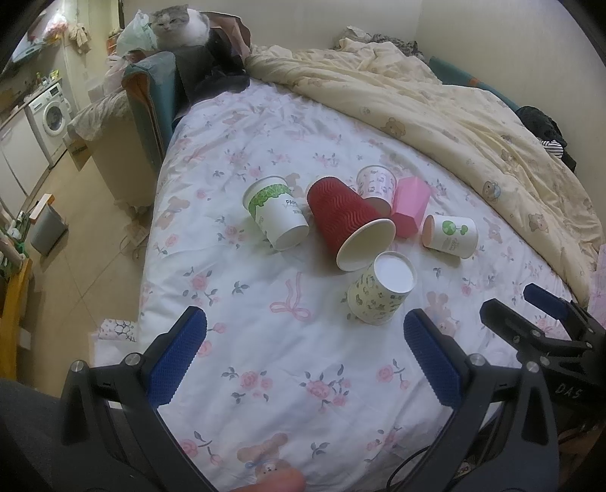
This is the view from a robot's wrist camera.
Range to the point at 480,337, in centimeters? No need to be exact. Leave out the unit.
24

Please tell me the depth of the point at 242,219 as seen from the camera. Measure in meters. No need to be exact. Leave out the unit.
0.33

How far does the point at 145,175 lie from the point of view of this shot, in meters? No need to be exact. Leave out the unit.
0.66

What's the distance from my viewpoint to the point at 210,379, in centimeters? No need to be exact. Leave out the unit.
19

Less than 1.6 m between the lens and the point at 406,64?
yes

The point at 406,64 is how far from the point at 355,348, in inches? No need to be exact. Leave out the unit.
51

